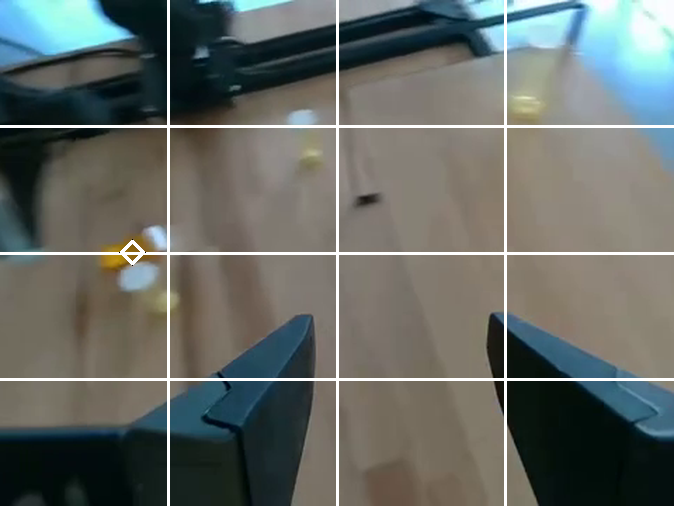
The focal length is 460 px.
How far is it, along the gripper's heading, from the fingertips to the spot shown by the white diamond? 13 inches
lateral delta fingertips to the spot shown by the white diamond Left: 10 inches
